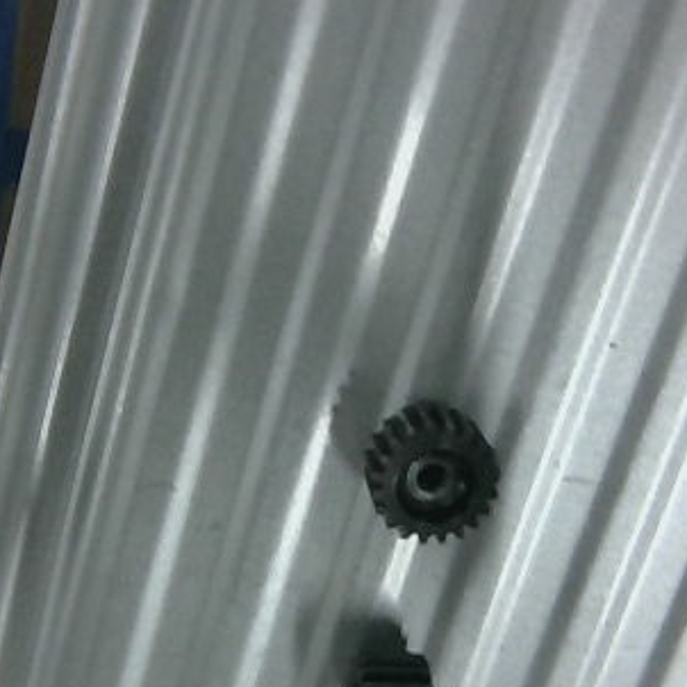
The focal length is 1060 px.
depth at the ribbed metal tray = 7 inches
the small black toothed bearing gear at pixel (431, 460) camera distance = 7 inches
